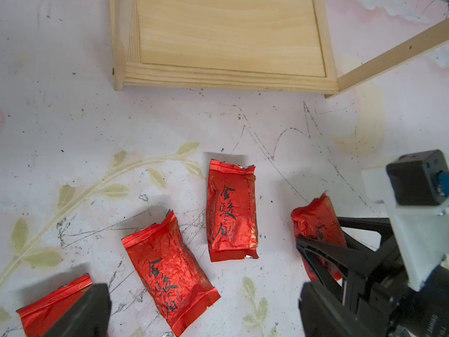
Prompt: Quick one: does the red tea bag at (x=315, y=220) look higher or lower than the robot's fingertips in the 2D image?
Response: higher

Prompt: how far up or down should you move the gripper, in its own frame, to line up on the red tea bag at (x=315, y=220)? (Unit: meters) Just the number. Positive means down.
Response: 0.091

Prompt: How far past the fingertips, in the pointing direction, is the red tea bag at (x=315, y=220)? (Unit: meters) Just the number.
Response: 0.149

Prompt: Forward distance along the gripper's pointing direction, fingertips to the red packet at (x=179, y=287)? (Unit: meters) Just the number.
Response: 0.089

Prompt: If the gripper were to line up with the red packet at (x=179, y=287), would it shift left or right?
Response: left

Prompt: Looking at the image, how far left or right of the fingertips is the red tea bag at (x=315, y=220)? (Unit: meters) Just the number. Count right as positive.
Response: 0.121

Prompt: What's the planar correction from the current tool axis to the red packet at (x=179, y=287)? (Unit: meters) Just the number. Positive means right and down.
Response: -0.024, 0.113

